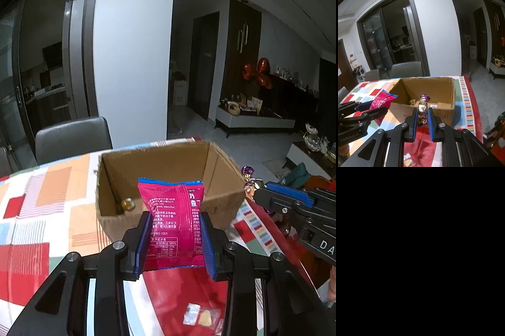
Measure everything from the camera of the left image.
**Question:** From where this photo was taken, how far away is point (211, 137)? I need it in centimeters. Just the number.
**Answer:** 221.8

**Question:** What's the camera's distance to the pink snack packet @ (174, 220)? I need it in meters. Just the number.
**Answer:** 0.104

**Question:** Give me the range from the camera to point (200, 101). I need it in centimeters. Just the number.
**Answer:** 288.0

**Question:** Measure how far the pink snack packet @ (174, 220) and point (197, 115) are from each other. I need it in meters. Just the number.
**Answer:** 3.111

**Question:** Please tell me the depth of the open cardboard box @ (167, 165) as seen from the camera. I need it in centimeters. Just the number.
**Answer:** 33.8

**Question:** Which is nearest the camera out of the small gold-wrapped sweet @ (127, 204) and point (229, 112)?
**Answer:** small gold-wrapped sweet @ (127, 204)

